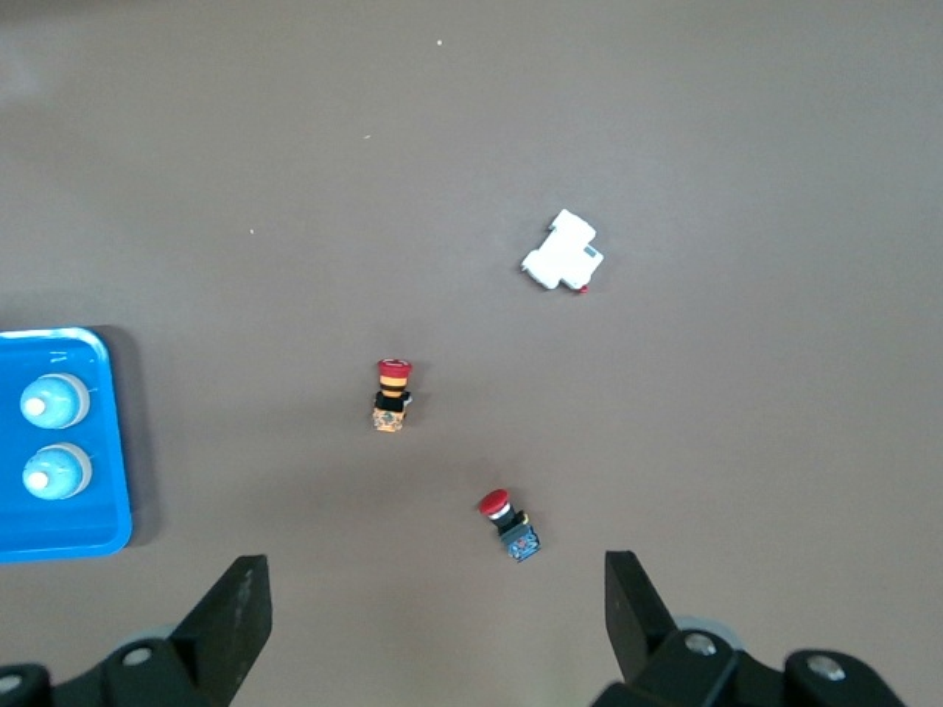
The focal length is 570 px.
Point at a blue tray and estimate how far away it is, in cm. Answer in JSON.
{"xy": [86, 523], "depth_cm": 67.3}
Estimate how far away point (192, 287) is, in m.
0.65
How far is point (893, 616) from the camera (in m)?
0.68
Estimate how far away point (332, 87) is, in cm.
62.4
